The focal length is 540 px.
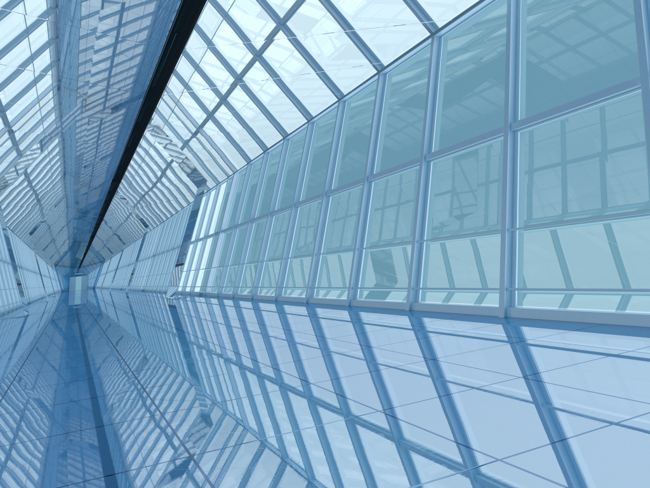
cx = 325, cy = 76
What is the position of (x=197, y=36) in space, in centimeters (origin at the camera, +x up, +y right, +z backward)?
(50, -159, -671)

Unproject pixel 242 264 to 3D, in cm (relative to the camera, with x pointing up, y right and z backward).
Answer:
(-587, -257, -1677)

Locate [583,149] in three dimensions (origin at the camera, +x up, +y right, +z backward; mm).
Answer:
(-6899, 24375, -50643)

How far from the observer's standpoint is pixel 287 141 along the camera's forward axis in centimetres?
1659

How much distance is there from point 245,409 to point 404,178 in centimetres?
3762

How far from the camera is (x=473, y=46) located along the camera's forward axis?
168 feet

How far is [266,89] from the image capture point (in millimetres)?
10194

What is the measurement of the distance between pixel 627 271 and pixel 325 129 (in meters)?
31.1

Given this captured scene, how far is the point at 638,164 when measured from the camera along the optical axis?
2015 inches

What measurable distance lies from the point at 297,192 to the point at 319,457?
1183cm

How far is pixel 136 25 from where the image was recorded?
636 centimetres

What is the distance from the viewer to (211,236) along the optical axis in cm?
2100

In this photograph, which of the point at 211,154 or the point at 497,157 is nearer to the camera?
the point at 211,154

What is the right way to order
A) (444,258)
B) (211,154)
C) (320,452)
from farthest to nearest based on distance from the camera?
(444,258), (211,154), (320,452)

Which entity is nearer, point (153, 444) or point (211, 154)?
point (153, 444)

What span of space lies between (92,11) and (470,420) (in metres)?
5.44

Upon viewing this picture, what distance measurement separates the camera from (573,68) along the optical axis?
175 ft

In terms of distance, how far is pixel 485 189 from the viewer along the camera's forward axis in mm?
44811

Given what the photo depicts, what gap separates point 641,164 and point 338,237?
34.6m

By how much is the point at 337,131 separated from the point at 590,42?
49467 millimetres

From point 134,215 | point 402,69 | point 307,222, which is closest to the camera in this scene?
point 134,215

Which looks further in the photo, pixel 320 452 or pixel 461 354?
pixel 461 354

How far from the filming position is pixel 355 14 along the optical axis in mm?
7575
